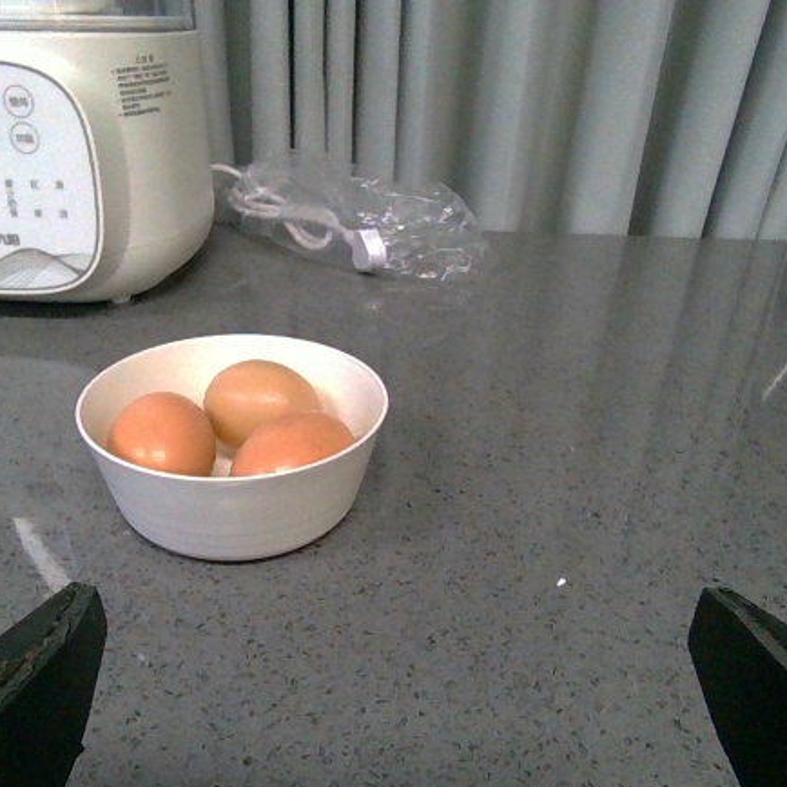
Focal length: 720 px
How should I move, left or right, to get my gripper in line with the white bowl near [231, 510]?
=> left
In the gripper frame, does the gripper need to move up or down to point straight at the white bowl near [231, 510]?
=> down
